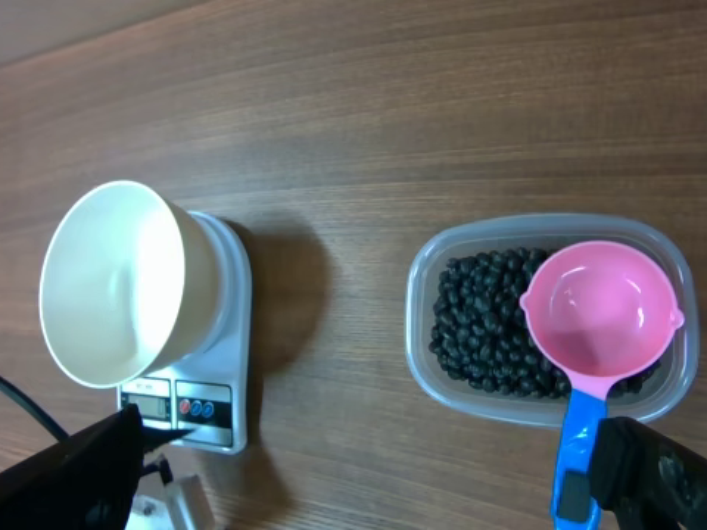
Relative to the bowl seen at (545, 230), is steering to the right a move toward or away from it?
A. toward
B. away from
A.
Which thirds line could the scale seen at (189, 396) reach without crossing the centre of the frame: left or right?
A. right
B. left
B.
